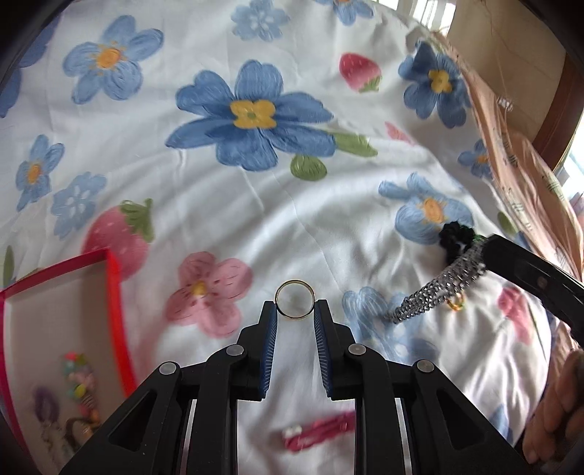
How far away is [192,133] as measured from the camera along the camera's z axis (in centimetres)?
28.4

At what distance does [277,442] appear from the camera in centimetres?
11.4

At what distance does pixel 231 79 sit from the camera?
0.301 metres

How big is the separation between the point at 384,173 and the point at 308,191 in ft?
0.466

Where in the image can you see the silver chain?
(438, 289)

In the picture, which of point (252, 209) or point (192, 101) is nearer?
point (252, 209)

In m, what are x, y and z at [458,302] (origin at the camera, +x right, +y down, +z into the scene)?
(0.183, 0.058, 0.199)

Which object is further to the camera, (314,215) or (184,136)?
(184,136)

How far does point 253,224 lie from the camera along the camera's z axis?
21.5 cm

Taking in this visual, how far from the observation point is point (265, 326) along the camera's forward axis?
0.098m

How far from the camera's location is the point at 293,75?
0.345m

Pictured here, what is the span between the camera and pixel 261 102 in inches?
12.75

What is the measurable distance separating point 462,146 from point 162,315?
693 millimetres

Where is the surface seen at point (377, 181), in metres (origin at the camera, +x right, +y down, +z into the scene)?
(0.115, -0.098, 0.292)

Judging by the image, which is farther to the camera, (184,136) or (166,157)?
(184,136)

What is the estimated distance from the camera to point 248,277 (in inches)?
7.36

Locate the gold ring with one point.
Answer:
(295, 300)

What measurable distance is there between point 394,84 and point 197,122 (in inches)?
18.49
